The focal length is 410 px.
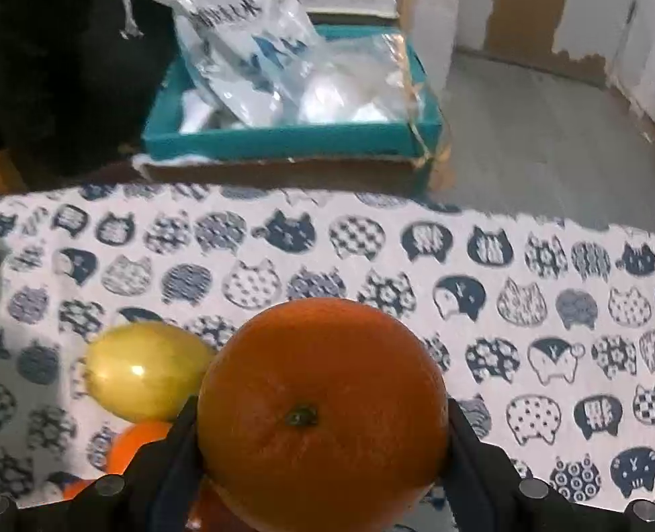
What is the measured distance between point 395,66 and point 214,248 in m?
0.276

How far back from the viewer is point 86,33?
1.596 ft

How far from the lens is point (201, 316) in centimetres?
28.5

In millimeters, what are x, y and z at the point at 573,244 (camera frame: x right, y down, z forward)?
(205, -21, 303)

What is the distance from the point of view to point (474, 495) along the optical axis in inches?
2.92

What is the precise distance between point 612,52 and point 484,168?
1.022 metres

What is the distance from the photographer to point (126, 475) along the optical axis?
0.239ft

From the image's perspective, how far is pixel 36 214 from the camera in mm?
325

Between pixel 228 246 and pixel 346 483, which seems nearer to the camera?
pixel 346 483

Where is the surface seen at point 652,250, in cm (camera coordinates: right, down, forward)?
(29.7, -2.2, 29.4)

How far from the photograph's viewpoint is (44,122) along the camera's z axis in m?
0.506

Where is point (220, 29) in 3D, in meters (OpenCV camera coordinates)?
(-0.125, -0.284, 0.424)

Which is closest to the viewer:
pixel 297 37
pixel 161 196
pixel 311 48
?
pixel 161 196

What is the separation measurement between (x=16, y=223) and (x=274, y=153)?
29.1 centimetres

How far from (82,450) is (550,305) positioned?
35.3 centimetres

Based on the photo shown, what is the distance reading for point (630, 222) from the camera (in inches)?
34.63

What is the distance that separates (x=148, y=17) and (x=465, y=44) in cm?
127.8

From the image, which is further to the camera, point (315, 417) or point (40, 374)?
point (40, 374)

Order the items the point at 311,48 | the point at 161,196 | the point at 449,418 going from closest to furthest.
1. the point at 449,418
2. the point at 161,196
3. the point at 311,48

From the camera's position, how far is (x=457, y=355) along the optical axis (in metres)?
0.272

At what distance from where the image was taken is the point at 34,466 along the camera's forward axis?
20.4cm

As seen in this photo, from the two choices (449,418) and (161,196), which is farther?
(161,196)

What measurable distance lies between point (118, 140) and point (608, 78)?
1781 millimetres
